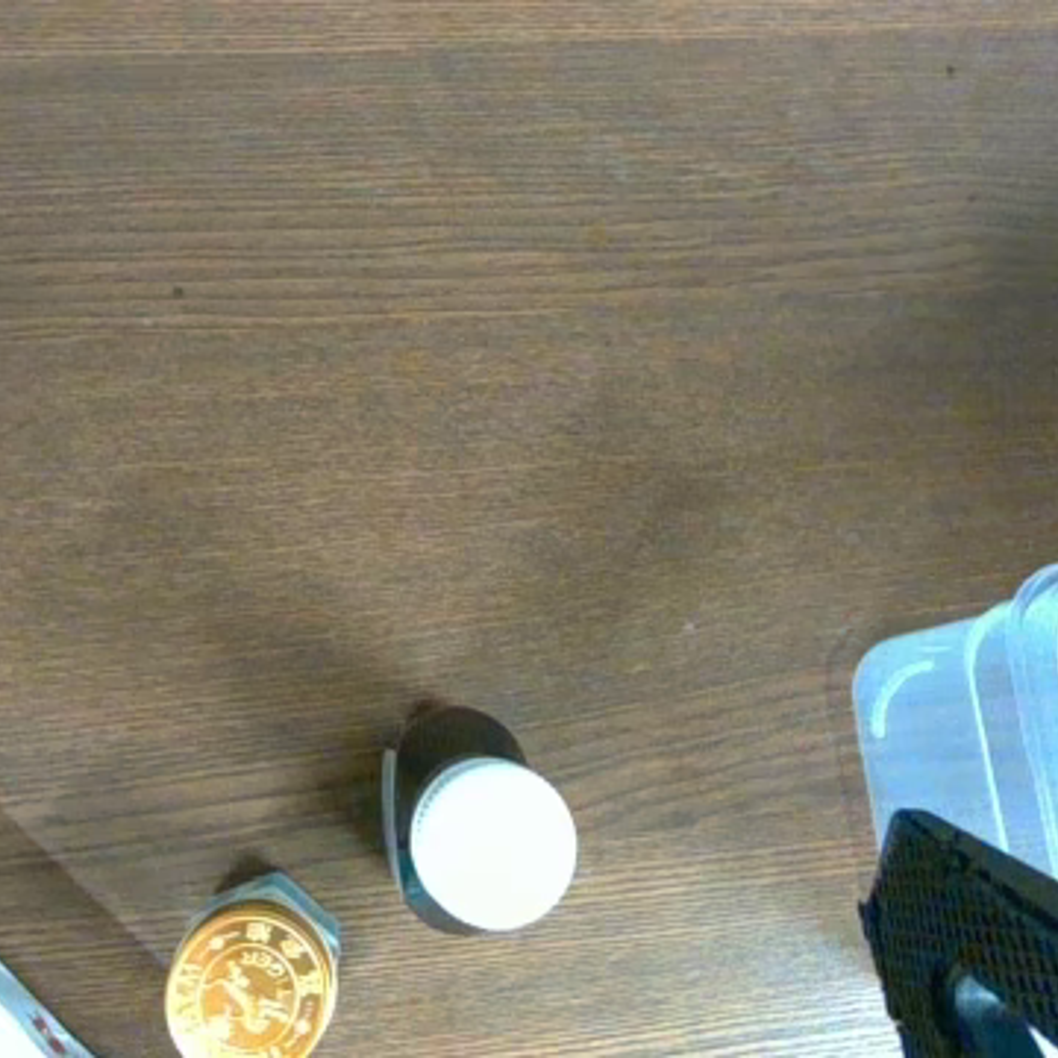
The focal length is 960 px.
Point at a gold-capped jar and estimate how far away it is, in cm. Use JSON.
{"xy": [251, 997], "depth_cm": 22.1}
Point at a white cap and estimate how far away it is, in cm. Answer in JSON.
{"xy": [492, 821], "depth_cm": 17.7}
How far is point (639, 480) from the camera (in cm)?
31.1
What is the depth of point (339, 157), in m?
0.330
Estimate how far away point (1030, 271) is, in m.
0.340
